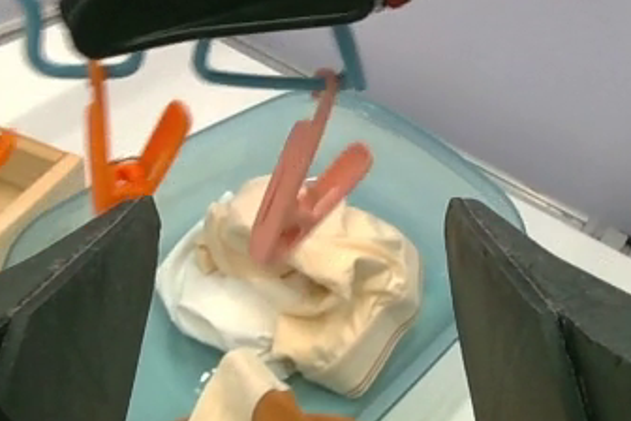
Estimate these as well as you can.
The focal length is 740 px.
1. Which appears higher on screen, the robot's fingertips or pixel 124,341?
the robot's fingertips
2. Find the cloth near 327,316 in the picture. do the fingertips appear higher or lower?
higher
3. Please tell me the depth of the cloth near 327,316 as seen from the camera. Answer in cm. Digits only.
50.8
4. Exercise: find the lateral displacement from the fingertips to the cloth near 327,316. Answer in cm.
right 0.5
